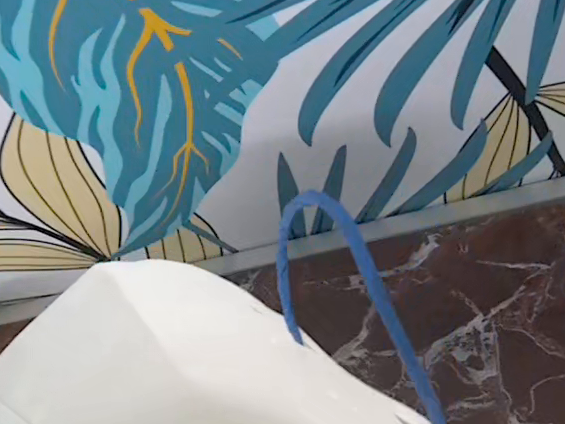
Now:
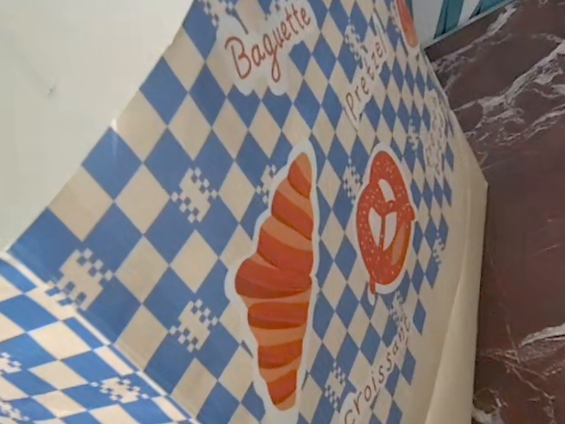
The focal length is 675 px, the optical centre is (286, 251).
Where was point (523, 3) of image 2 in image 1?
[445, 240]
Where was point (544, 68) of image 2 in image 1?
[461, 340]
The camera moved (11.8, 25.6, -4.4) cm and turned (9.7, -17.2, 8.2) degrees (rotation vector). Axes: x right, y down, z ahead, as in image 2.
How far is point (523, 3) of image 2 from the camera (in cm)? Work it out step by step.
In image 1: (445, 240)
Lens distortion: small, but non-square pixels can throw off triangulation
Depth by eye: about 58.3 cm
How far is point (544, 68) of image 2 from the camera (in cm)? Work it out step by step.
In image 1: (461, 340)
Lens distortion: small, but non-square pixels can throw off triangulation
Depth by eye: about 52.1 cm
